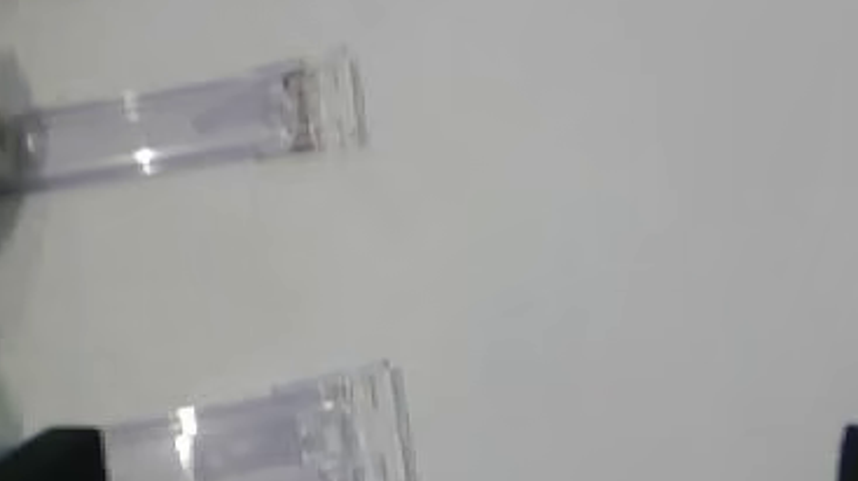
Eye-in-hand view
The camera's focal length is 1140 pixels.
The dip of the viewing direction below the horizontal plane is 57°.
